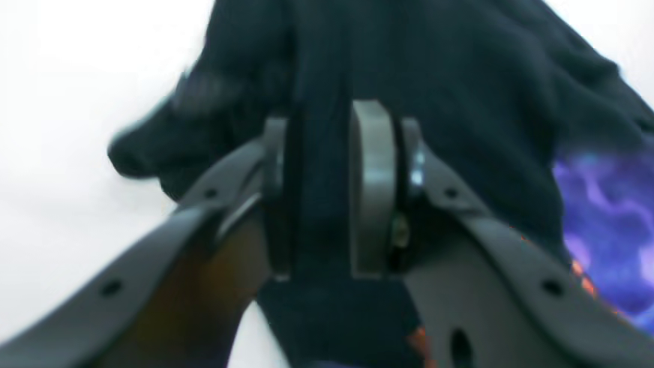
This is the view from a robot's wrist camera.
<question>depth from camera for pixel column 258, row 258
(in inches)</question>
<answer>3.7 inches.</answer>
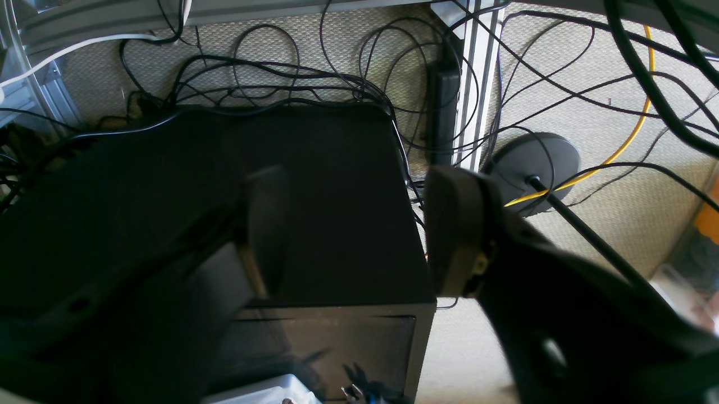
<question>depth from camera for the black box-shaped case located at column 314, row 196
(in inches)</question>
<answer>13.9 inches.</answer>
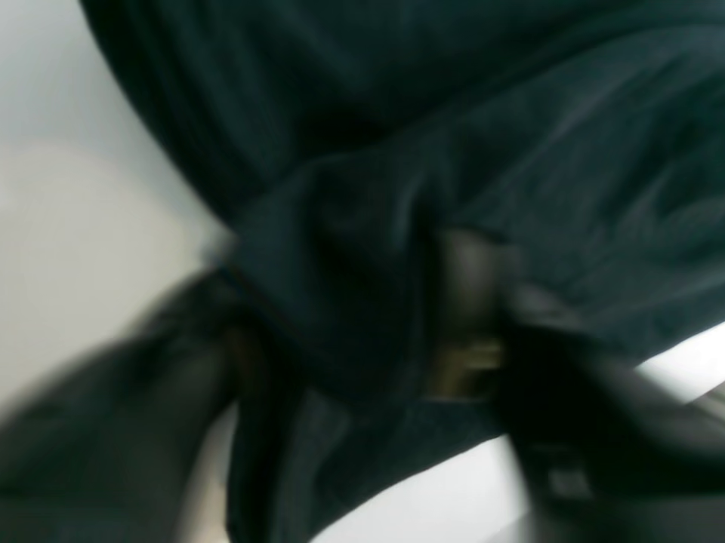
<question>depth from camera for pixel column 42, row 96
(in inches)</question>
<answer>3.2 inches.</answer>
